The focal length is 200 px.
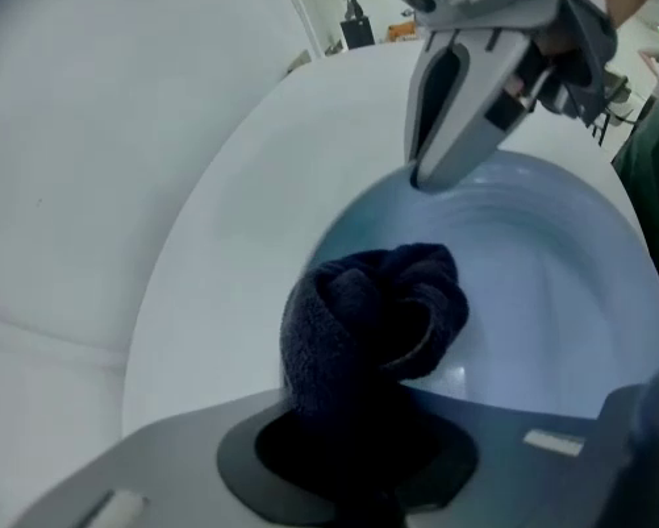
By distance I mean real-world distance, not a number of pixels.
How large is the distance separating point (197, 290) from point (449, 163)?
0.828 feet

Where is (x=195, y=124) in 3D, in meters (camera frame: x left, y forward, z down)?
(0.321, 0.381, -0.338)

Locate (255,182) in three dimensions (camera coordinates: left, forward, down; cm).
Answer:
(9.8, 25.1, -10.9)

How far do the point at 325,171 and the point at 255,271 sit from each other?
13.4 cm

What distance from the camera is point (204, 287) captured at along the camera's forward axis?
199mm

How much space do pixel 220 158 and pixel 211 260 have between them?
0.230m

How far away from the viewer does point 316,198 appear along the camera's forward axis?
0.665 ft

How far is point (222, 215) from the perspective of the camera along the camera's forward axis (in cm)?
24.3

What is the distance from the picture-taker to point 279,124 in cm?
31.6

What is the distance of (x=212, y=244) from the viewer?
0.737 ft

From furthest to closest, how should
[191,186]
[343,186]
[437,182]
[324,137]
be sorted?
[191,186] > [324,137] > [343,186] > [437,182]

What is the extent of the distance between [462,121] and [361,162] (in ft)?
0.476

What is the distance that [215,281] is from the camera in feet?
0.647

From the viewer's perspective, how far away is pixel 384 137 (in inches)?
8.62

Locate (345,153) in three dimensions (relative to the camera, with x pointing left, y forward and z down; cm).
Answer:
(-1.7, 22.4, -13.3)

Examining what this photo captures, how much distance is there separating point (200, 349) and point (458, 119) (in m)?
0.262

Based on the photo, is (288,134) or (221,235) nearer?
(221,235)

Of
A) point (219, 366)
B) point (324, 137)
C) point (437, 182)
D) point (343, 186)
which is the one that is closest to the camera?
point (437, 182)

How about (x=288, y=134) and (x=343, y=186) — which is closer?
(x=343, y=186)

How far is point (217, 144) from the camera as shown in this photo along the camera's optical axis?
44.4cm

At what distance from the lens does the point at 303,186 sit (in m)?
0.218

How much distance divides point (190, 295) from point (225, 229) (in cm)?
8.7

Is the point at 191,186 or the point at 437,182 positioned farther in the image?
the point at 191,186
